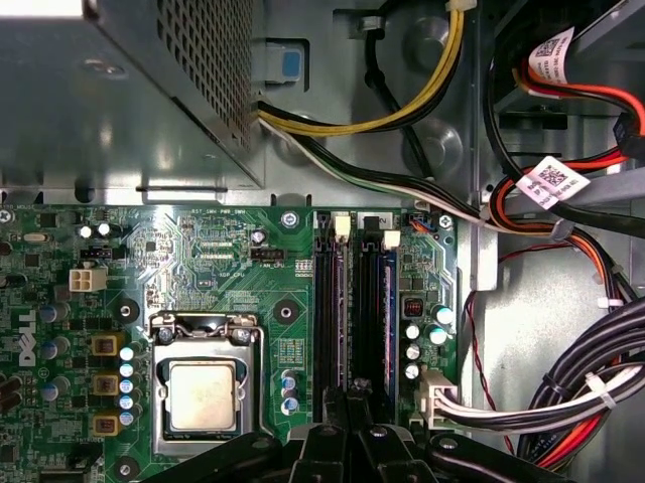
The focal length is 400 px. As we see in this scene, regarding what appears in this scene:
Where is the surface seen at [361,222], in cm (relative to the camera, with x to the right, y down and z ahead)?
(1.9, -1.1, 18.6)

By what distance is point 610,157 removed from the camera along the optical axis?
122 mm

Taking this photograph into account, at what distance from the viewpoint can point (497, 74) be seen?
182mm

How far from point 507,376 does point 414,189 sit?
11.0 centimetres

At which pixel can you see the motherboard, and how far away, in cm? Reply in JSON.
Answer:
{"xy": [201, 262], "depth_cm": 18.7}

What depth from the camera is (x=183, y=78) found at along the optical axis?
0.077m

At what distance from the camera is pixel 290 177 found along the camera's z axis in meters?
0.197

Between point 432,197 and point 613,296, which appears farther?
point 432,197

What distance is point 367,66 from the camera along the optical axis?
197 mm

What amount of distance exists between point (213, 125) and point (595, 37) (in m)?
0.119

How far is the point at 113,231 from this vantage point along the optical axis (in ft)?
0.595

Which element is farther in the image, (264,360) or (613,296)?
(264,360)

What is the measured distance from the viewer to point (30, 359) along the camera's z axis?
18.6 centimetres

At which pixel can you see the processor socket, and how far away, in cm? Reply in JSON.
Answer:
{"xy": [205, 394], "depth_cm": 18.2}

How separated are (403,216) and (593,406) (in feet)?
0.334

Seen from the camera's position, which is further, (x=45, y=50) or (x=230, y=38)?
(x=230, y=38)

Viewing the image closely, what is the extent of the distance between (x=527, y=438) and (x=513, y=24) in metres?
0.171

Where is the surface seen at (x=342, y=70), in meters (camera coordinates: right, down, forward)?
(0.010, -0.088, 0.198)

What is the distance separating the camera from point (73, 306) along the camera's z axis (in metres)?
0.186
